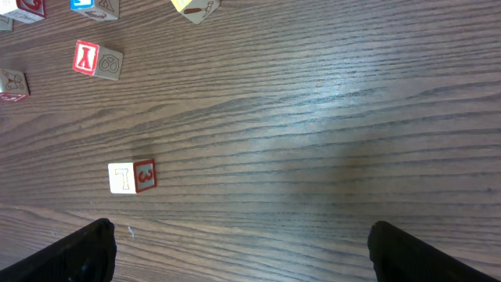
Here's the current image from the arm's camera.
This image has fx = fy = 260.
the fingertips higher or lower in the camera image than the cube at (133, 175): lower
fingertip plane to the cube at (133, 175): 127 mm
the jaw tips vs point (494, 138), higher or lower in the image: lower
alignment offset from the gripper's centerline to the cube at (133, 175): left: 107 mm; down: 56 mm
